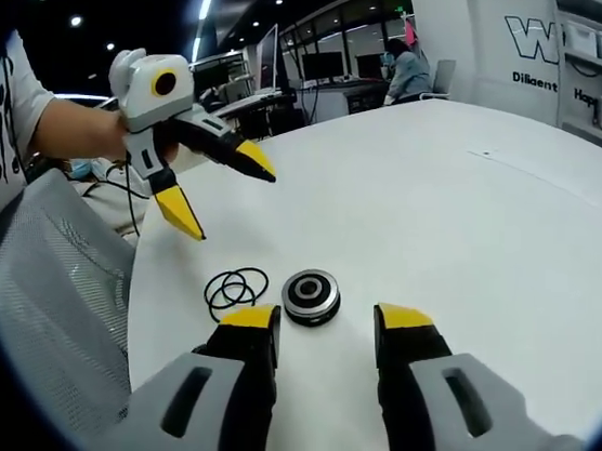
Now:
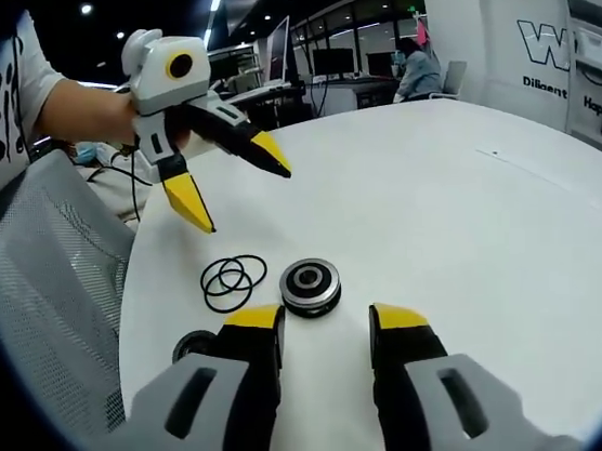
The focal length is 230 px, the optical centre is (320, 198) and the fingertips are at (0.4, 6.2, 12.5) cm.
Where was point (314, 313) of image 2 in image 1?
[315, 321]
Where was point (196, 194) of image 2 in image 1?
[186, 205]
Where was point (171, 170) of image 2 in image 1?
[162, 184]
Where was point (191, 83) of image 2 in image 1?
[176, 99]
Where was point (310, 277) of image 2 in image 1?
[310, 288]
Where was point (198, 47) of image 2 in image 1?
[181, 65]
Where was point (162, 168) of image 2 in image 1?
[154, 182]
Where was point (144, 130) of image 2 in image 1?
[134, 147]
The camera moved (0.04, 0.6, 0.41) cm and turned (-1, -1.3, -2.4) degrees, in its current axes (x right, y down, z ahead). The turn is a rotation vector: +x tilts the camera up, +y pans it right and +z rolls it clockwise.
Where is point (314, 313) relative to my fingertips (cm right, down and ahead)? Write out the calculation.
Same point in image 1: (315, 321)
Lens distortion: too large to triangulate
Estimated depth ≈ 13.8 cm
Right of the camera ≈ -0.4 cm
Down from the camera ≈ 7.6 cm
From the fingertips = (right, down, depth) - fingertips = (-0.4, 7.6, 13.8) - (0.4, 6.2, 12.5) = (-0.8, 1.4, 1.3) cm
Between the fingers? maybe
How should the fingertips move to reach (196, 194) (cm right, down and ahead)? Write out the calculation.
Same point in image 1: (186, 205)
Lens distortion: too large to triangulate
Estimated depth ≈ 14.3 cm
Right of the camera ≈ -8.6 cm
Down from the camera ≈ -0.3 cm
From the fingertips = (right, down, depth) - fingertips = (-8.6, -0.3, 14.3) - (0.4, 6.2, 12.5) = (-9.0, -6.5, 1.8) cm
Between the fingers? no
